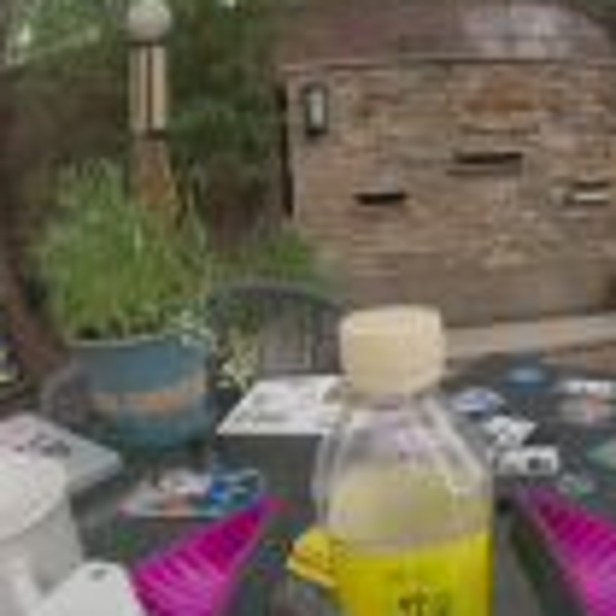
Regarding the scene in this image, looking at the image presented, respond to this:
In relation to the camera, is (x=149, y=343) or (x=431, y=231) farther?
(x=431, y=231)

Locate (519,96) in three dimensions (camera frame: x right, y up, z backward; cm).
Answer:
(141.5, 147.8, -312.1)

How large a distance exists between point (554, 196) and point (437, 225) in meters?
0.886

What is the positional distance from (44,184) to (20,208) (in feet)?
0.833

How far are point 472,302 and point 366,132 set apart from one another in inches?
54.39

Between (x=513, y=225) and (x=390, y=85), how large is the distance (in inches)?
50.99

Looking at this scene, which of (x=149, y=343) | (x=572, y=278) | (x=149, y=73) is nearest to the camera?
(x=149, y=343)

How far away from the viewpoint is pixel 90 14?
275.0cm

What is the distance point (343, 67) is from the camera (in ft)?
10.390

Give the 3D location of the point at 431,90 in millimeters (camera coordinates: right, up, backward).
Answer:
(787, 1469, -3169)

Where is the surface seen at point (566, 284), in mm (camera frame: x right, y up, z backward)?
(1845, 167, -3363)

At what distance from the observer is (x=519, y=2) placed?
2961mm

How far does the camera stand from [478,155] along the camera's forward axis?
10.603 ft

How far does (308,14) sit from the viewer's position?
3.087m

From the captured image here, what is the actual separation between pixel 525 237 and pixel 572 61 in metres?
1.375

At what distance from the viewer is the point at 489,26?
9.928 ft

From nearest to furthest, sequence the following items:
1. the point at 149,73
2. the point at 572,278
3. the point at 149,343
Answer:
the point at 149,343
the point at 149,73
the point at 572,278

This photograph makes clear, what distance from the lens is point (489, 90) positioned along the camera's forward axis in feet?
10.276

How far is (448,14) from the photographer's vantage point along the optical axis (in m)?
3.031

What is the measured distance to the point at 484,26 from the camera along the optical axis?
119.26 inches

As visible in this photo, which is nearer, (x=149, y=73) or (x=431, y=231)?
(x=149, y=73)

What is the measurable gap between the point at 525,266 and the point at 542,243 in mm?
214
